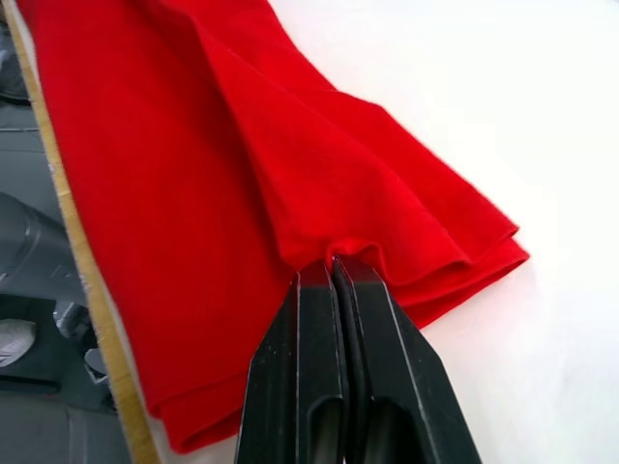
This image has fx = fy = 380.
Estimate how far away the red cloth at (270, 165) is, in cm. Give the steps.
Actual span ≈ 12.6 cm
Opposite edges: (87, 231), (395, 121)
Apparent span = √((395 - 87)² + (231 - 121)²) = 327 px
Depth = focal length · actual span / apparent span = 380 · 12.6 / 327 = 14.6 cm
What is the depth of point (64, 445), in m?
0.280
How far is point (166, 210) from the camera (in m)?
0.139
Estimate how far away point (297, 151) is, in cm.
12.4
